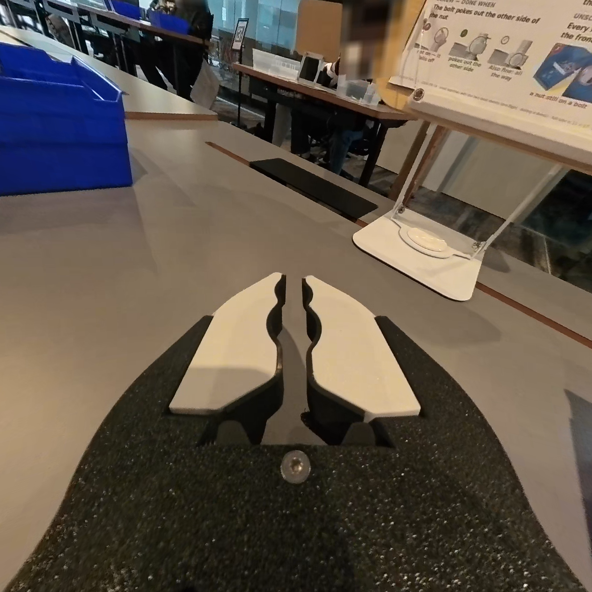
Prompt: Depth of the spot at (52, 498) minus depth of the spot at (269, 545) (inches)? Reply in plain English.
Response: The spot at (52, 498) is farther by 2.9 inches.

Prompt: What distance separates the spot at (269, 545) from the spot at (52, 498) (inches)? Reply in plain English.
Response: They're about 5.6 inches apart.

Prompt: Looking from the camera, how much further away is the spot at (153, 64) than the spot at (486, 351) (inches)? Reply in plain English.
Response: Approximately 101.0 inches.

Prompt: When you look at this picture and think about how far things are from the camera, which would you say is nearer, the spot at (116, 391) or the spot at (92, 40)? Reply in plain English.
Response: The spot at (116, 391) is closer.

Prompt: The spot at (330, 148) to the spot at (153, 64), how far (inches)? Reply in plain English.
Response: Roughly 98.9 inches.

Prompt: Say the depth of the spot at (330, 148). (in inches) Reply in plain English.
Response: The depth is 78.3 inches.

